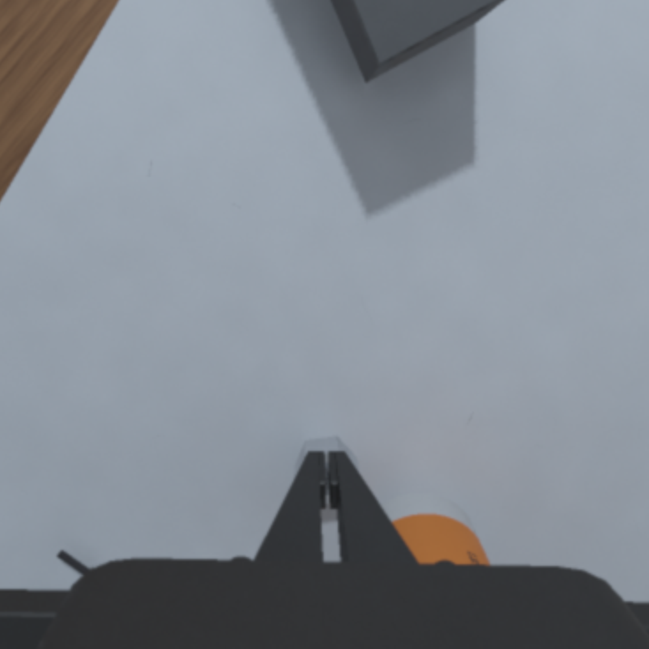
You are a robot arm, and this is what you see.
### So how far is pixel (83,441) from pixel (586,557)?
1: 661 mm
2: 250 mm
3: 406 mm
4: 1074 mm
2

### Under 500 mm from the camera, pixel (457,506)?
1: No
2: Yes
2

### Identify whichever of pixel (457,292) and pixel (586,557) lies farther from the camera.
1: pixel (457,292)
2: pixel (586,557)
2

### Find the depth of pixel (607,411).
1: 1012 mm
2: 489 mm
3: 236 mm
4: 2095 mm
3

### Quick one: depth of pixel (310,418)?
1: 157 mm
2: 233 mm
2

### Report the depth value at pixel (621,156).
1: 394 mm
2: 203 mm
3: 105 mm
2

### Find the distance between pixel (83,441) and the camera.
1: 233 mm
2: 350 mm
1

